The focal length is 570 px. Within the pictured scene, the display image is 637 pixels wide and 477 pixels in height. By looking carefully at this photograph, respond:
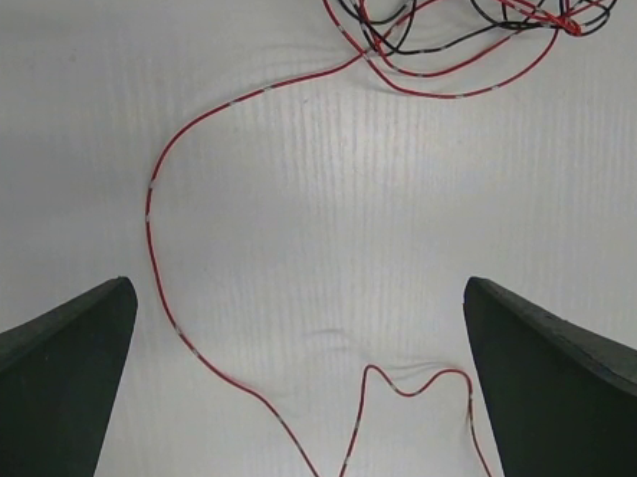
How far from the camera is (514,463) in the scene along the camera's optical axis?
118 mm

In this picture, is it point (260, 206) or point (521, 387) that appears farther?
point (260, 206)

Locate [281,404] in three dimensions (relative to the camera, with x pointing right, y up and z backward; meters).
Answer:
(-0.020, -0.080, -0.272)

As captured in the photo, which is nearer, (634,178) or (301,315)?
(301,315)

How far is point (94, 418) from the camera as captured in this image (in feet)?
0.392

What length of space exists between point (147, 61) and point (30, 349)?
16.0 cm

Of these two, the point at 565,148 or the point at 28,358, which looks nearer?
the point at 28,358

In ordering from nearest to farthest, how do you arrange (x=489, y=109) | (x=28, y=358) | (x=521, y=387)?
(x=28, y=358), (x=521, y=387), (x=489, y=109)

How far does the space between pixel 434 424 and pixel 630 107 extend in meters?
0.187

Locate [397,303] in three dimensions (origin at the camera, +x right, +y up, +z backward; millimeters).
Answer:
(36, -32, -273)

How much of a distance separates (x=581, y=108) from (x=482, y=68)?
0.185ft

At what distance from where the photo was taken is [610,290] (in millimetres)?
298

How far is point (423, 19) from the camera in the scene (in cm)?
24.5

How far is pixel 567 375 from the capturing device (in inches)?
3.69

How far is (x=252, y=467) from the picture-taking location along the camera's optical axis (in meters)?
0.277

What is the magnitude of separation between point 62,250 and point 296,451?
0.149 meters

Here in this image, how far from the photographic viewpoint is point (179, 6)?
22.1cm

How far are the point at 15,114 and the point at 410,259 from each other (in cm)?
18.3

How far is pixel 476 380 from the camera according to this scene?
0.293 metres

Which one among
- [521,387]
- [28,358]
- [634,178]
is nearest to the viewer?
[28,358]

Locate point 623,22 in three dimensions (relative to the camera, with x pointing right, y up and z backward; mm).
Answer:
(144, 103, -266)

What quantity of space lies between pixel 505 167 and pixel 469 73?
0.157 feet

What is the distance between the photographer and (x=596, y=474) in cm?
8.5
